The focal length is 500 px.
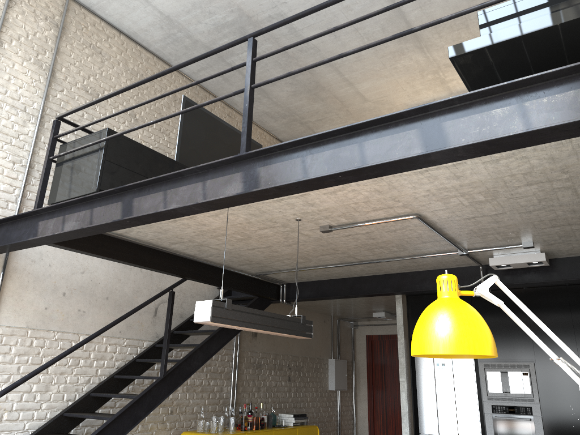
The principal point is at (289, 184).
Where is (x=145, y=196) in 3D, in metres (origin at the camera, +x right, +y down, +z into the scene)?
(-0.93, 0.07, 3.21)

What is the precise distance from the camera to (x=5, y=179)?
4656 mm

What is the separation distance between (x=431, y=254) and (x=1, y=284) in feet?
12.7

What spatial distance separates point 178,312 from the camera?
20.1ft

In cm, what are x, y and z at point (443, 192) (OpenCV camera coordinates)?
(97, 5, 318)

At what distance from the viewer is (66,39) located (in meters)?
5.50

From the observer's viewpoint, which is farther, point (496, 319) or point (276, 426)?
point (276, 426)

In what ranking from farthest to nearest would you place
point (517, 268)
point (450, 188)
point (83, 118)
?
point (83, 118)
point (517, 268)
point (450, 188)

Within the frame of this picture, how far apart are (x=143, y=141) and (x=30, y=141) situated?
1450 mm

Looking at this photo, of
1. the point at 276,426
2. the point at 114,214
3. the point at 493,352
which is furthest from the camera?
the point at 276,426

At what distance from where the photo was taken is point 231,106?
306 inches

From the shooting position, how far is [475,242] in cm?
425

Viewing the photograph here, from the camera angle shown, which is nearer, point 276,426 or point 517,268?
point 517,268

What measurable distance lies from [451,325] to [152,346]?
4888 millimetres

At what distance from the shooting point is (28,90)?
501 cm

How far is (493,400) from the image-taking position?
5604 millimetres

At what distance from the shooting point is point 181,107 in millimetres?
4874

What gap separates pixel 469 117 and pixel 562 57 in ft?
1.92

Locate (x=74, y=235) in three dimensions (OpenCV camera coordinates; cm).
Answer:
(-153, 36, 355)

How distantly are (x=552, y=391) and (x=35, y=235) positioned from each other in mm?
5285

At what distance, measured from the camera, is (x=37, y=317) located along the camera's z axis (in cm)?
467

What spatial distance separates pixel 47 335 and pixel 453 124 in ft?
14.0

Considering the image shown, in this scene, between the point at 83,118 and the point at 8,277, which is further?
the point at 83,118
